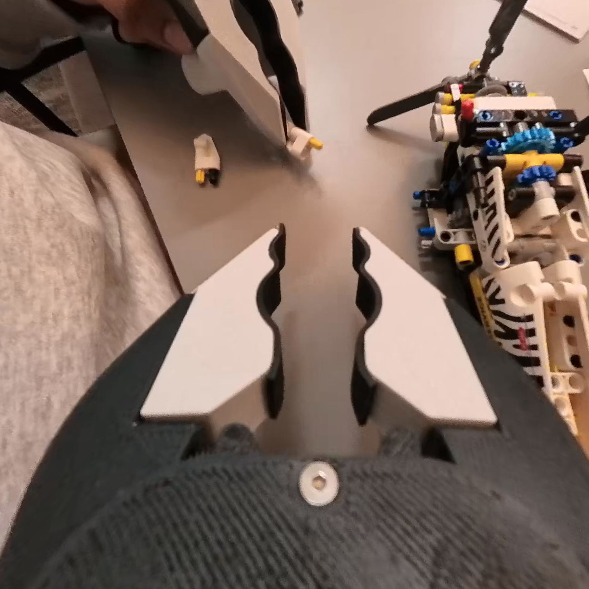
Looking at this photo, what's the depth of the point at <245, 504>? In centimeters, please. 5.2 cm
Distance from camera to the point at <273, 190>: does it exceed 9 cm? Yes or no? yes
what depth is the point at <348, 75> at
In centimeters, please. 21.2 cm
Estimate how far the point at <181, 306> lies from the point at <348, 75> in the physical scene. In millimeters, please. 209 mm
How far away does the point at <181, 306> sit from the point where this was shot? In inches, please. 3.7 in
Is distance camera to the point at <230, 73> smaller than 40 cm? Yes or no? yes
